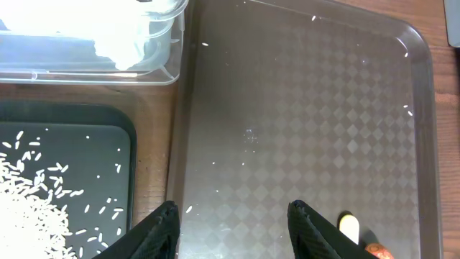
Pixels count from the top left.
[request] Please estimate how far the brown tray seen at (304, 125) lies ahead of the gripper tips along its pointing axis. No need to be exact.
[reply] 0.15 m
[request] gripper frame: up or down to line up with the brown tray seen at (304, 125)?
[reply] down
